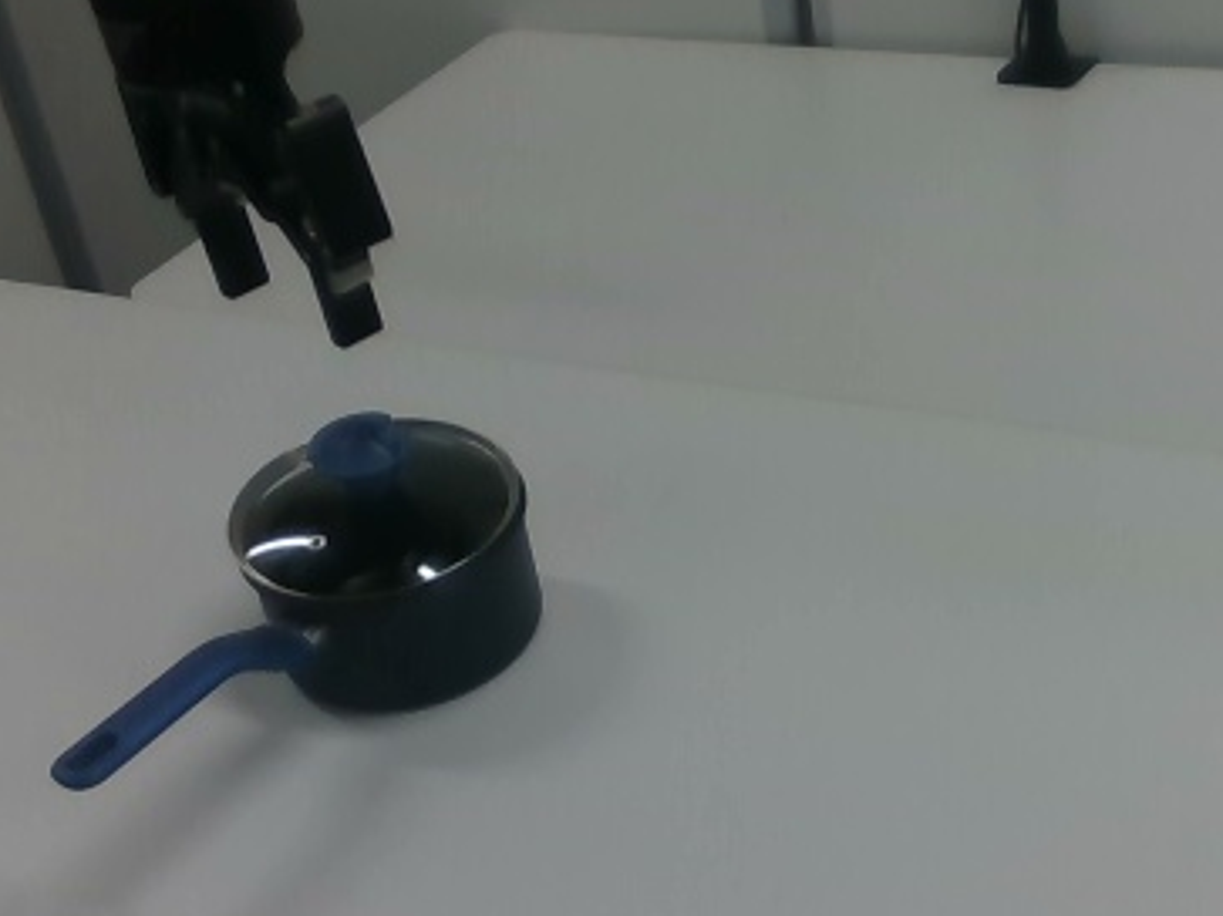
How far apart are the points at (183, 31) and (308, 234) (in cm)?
8.9
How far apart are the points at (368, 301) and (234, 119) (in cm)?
8.8
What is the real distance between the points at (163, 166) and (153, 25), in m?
0.118
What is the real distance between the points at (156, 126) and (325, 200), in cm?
13.1
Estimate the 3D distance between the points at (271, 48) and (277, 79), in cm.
1.2
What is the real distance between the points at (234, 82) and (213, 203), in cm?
10.8
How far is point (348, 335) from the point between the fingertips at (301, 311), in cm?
5.0
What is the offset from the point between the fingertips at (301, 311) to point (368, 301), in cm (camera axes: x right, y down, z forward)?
3.7, 0.0, -4.5
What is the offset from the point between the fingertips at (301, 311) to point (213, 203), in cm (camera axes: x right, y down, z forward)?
-4.0, -4.7, 0.8
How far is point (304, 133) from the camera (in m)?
0.772
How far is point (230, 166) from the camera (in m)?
0.808
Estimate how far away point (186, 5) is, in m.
0.765
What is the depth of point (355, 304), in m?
0.822
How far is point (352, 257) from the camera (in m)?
0.814
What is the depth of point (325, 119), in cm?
77.7
